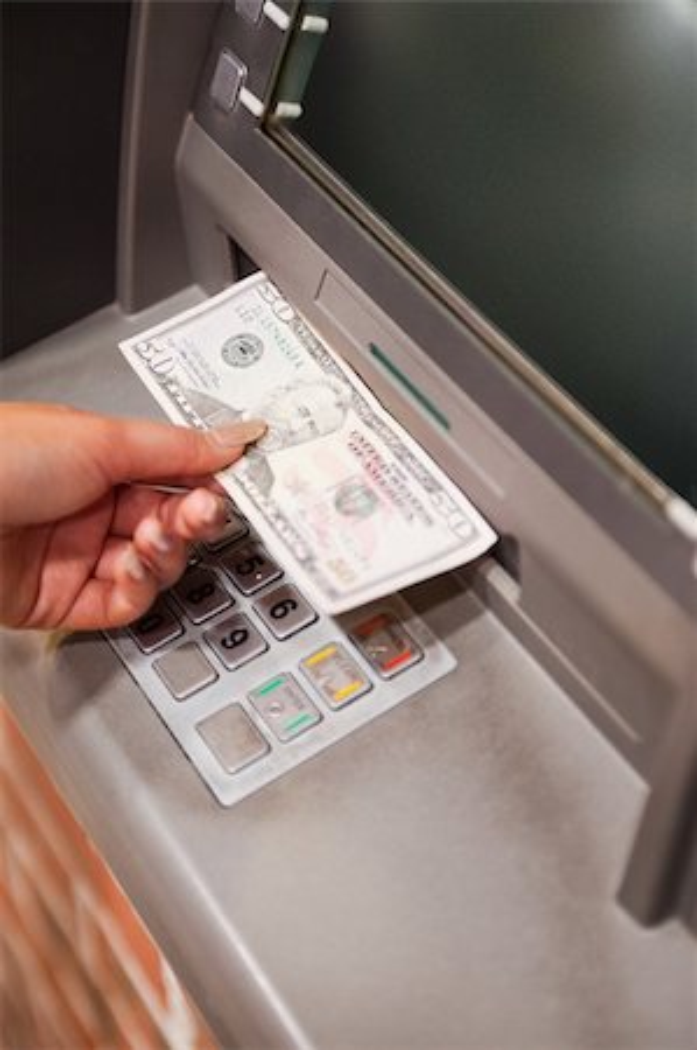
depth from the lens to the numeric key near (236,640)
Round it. approx. 35 inches
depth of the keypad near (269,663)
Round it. approx. 34 inches
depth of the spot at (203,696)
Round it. approx. 34 inches
